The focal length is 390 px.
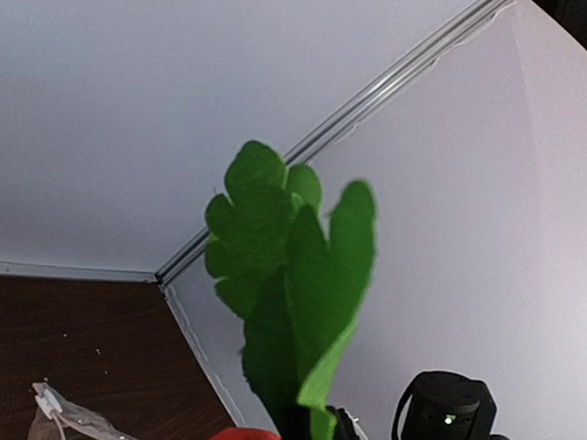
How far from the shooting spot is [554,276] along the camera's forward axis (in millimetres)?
550

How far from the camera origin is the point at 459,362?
589 millimetres

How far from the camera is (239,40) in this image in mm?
461

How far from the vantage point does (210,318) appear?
769mm

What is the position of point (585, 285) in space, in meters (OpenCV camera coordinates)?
(0.487, 0.110, 0.525)

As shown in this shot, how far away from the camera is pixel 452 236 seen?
631mm

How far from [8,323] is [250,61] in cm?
48.5

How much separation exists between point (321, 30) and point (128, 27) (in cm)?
28.6

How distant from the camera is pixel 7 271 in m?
0.471

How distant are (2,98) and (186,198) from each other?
0.378m

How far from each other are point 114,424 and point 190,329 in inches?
12.37

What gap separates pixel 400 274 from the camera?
0.653 m

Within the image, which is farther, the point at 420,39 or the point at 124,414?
the point at 420,39

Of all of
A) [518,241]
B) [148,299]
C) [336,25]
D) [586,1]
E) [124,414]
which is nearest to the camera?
[124,414]

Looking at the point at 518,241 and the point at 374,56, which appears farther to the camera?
the point at 374,56

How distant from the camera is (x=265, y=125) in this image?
0.637 metres

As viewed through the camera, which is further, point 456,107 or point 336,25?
point 456,107

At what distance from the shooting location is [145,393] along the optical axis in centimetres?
54.5

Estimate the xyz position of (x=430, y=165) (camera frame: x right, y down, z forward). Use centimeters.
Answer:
(24.2, -9.8, 66.4)

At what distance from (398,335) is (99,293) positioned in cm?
51.7

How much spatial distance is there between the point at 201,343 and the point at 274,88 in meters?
0.515

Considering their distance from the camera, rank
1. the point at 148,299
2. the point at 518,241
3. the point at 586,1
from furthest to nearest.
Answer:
the point at 586,1 > the point at 148,299 > the point at 518,241

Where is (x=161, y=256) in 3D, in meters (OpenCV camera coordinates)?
(-0.267, 0.073, 0.764)
